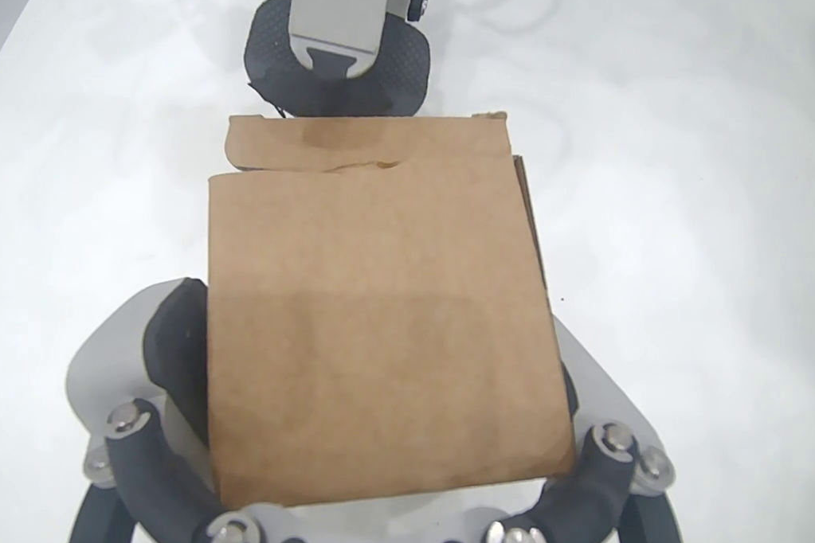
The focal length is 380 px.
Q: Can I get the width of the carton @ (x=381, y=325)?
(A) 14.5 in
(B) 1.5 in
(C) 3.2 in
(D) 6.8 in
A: (C) 3.2 in
